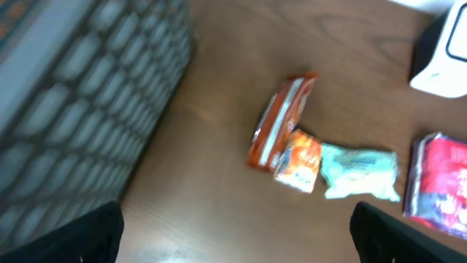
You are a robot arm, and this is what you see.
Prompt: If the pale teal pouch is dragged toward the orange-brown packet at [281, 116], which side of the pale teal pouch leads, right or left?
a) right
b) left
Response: b

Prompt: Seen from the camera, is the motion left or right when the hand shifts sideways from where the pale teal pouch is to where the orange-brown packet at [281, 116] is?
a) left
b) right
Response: a

